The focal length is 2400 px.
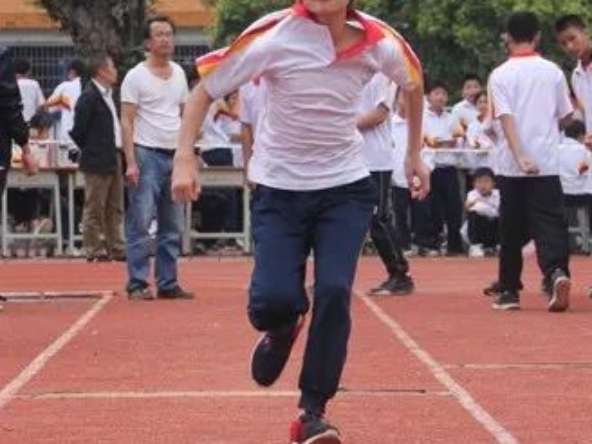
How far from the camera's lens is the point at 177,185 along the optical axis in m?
8.50

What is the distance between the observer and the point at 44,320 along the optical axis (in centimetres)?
1558

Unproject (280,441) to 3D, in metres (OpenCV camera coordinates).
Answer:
(-0.06, 0.81, 8.91)

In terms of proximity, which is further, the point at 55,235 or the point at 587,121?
the point at 55,235

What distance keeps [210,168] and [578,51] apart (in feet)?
32.3

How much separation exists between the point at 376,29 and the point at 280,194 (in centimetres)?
69

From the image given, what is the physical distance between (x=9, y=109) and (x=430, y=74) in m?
43.2

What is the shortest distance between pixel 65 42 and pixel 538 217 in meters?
49.8

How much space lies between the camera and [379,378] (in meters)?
11.4

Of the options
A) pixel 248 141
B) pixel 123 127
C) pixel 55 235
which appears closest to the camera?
pixel 248 141

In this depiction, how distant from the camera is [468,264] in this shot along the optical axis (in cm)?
2513

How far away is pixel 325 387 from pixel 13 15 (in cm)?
5881

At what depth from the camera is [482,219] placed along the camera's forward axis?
91.5 ft

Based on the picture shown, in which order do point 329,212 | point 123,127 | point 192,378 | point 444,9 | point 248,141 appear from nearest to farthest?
point 329,212 → point 192,378 → point 248,141 → point 123,127 → point 444,9

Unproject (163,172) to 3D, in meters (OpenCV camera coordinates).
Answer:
(-0.95, -0.35, 17.16)

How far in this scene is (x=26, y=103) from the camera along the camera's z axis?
26144mm

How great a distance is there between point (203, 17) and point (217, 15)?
19.2ft

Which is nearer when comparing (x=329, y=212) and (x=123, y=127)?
(x=329, y=212)

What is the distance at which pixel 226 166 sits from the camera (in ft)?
89.3

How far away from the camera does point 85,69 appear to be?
88.4 ft

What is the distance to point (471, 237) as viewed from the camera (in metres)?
28.1

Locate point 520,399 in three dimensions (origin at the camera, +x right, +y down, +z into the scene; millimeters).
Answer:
(968, 766, 10354)

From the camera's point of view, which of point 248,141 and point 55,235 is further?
point 55,235
